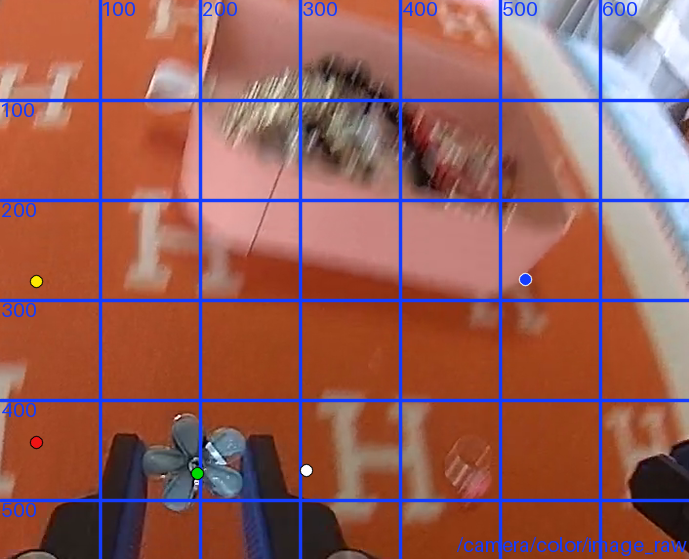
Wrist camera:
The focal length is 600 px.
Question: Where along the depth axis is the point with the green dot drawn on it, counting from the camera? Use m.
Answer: approximately 0.118 meters

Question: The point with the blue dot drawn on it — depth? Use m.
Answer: approximately 0.337 meters

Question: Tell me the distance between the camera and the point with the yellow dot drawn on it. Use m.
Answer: approximately 0.226 meters

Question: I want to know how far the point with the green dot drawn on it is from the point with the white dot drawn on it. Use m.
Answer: approximately 0.114 meters

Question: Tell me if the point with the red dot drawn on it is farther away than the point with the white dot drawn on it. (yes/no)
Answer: no

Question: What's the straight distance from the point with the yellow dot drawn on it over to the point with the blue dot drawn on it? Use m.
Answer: approximately 0.255 meters

